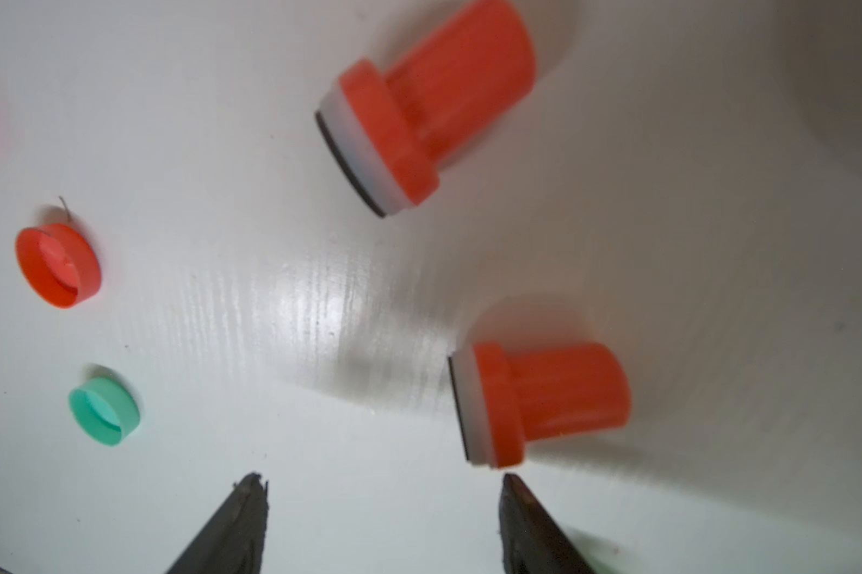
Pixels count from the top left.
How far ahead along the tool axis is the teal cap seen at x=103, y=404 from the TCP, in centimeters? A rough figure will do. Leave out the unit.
5
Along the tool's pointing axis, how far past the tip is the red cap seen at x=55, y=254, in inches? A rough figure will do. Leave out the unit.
2
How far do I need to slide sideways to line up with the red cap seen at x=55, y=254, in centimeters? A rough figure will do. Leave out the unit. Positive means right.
-11
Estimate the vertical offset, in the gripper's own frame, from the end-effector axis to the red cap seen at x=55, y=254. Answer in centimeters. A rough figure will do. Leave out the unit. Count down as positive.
-4
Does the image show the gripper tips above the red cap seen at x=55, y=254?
no
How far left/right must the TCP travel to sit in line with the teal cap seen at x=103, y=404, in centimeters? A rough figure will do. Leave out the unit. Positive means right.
-11
